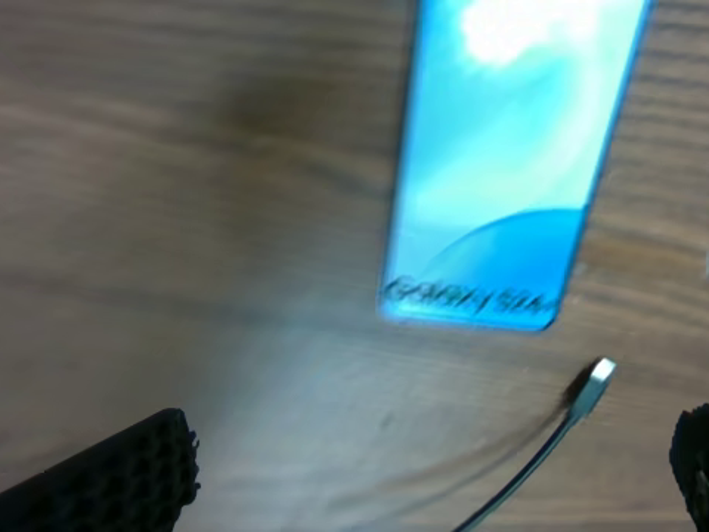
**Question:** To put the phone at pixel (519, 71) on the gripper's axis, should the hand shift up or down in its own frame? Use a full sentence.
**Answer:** In the gripper's frame, the vertical direction toward the phone at pixel (519, 71) is up.

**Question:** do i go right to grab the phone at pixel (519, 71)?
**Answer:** Yep.

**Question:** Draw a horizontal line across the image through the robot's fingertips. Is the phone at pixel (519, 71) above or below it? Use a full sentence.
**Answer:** In the image, the phone at pixel (519, 71) is above the robot's fingertips.

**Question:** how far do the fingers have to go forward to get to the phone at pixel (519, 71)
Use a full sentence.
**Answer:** The axial distance from the jaws to the phone at pixel (519, 71) is 4.1 inches.

